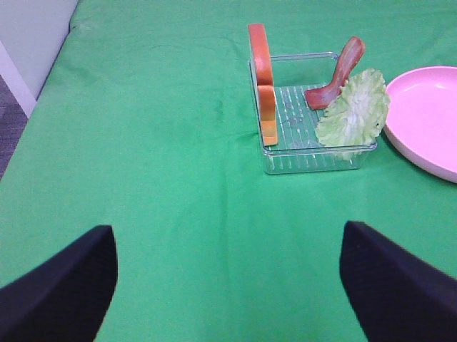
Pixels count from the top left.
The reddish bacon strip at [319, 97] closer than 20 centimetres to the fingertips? No
